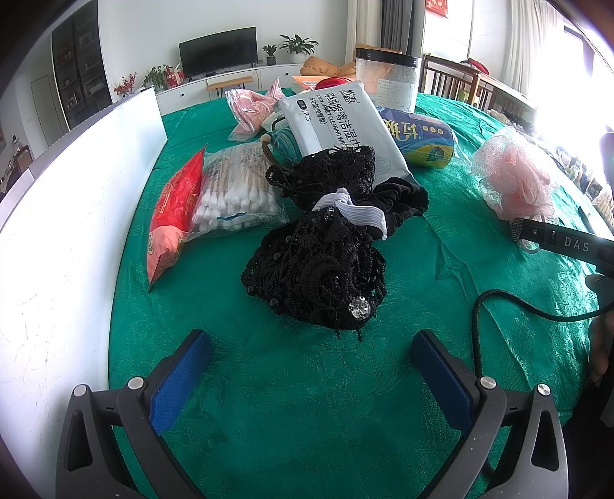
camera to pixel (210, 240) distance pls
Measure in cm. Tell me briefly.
15.1 cm or so.
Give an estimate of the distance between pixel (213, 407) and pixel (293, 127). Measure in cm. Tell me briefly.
Looks like 18.9 cm.
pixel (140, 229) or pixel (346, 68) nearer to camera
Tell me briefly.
Closer: pixel (140, 229)
